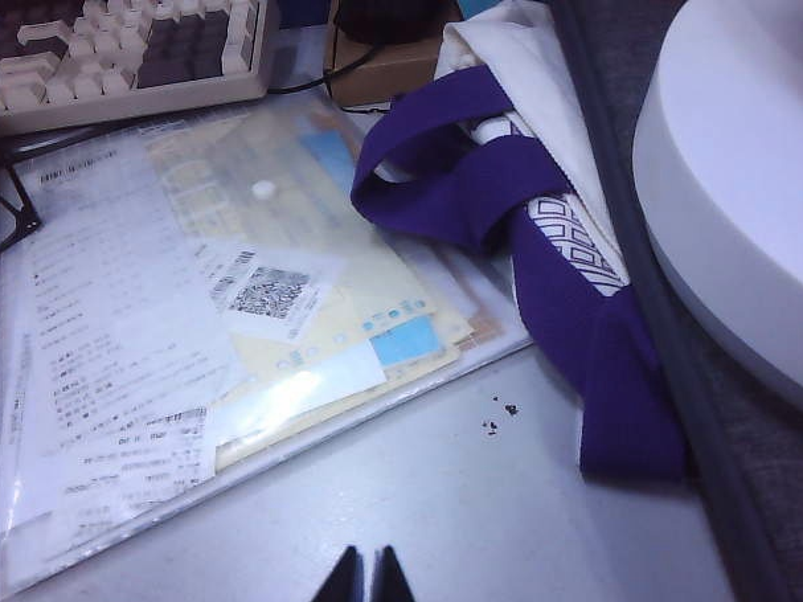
Prompt: To bring the purple-strapped bag seen at [524, 224] to the keyboard seen at [126, 54], is the motion to the right or to the left in the image?
1) right 2) left
Response: 2)

Prompt: Should the plastic document sleeve seen at [192, 330] go down or up in the frame in order to reach the purple-strapped bag seen at [524, 224]?
1) up 2) down
Response: 1)

Prompt: Tell me if the keyboard seen at [126, 54] is up or down from the purple-strapped bag seen at [524, 224] in this photo.
1) up 2) down
Response: 1)

